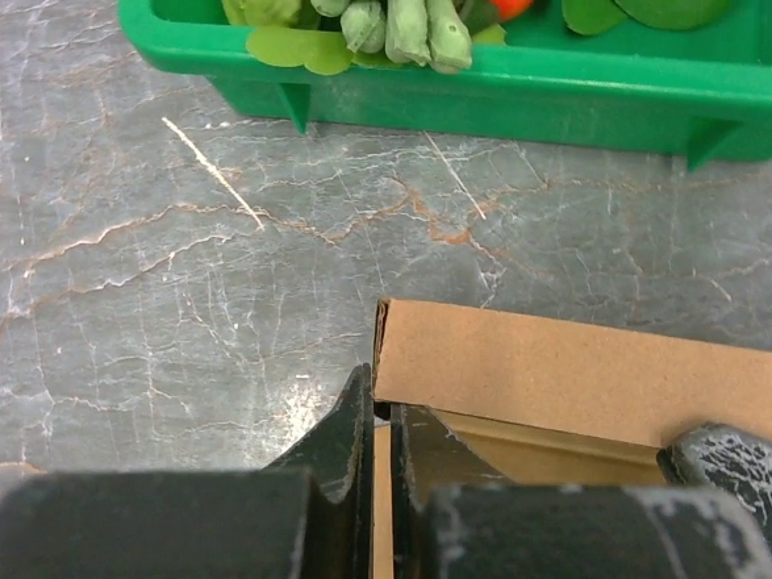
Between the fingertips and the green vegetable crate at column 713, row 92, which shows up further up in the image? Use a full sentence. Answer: The green vegetable crate at column 713, row 92 is further up in the image.
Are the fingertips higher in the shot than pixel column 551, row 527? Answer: Yep.
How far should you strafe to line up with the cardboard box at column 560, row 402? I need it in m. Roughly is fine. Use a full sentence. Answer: The lateral offset of the cardboard box at column 560, row 402 from the gripper fingertips is 0.04 meters to the right.
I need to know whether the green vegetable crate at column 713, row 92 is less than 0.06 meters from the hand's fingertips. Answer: nope
